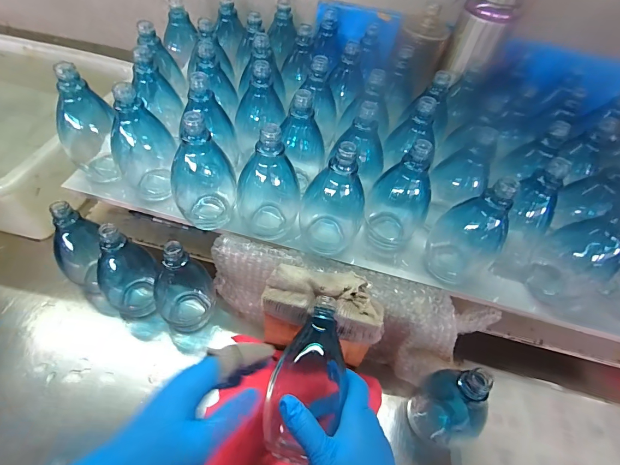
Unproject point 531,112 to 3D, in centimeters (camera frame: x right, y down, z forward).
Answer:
(32.3, -17.4, 49.0)

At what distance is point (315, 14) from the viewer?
0.576m

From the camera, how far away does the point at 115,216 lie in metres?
0.511

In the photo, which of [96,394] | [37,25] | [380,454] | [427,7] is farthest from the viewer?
[37,25]

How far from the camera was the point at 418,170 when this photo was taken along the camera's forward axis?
356 millimetres

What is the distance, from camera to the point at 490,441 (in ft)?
1.326

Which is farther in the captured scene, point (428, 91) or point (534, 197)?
point (428, 91)

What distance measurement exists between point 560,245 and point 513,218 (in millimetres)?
65

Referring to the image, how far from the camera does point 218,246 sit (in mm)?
401

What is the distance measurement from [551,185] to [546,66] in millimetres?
290

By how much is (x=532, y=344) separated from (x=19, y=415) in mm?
628

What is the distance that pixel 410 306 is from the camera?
0.377 m

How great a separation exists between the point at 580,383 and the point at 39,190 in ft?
2.905

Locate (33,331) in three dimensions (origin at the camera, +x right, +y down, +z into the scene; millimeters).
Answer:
(-363, 129, 442)

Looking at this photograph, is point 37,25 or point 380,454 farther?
point 37,25

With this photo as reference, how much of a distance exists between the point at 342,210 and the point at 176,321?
0.276m

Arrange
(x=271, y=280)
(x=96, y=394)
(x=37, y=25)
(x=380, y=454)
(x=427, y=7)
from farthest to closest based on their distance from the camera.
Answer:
1. (x=37, y=25)
2. (x=427, y=7)
3. (x=96, y=394)
4. (x=271, y=280)
5. (x=380, y=454)

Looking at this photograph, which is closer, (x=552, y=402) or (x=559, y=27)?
(x=552, y=402)

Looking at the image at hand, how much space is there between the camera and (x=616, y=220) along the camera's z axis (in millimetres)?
336

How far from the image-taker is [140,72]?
16.25 inches

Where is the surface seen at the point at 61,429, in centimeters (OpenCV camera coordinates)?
(-27.5, 21.8, 37.4)

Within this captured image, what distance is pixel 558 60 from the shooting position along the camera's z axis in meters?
0.520

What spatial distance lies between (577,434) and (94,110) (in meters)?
0.721
